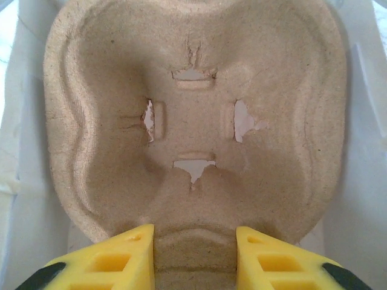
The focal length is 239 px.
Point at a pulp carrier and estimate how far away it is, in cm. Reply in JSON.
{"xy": [193, 120], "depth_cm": 11.5}
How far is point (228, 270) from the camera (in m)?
0.079
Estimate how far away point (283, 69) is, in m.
0.088
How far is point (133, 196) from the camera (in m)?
0.093
